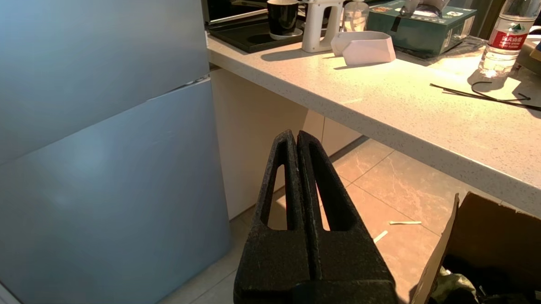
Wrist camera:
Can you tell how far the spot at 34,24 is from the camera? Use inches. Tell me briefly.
Maybe 20.5 in.
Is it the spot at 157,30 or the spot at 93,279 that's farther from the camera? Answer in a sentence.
I'd go with the spot at 93,279.
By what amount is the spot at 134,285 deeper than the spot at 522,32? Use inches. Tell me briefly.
14.3 in farther.
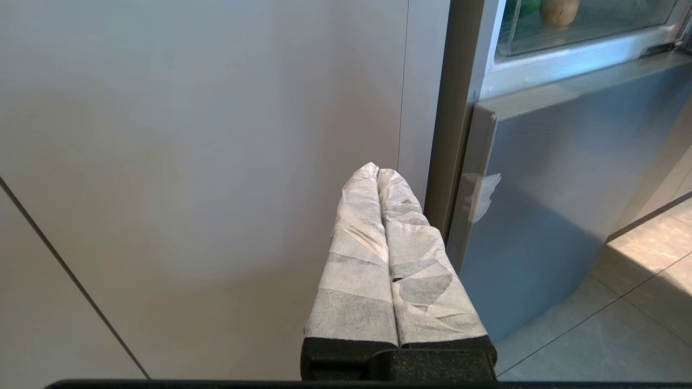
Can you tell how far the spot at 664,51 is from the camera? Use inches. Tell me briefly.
Maybe 28.9 in.
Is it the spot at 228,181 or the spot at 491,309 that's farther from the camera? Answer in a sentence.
I'd go with the spot at 491,309.
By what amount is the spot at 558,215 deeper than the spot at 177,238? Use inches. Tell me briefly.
12.0 in farther.
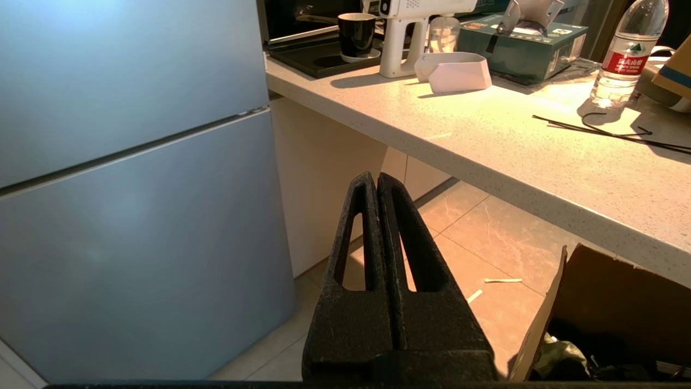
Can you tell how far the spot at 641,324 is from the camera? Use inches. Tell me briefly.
Maybe 39.5 in.
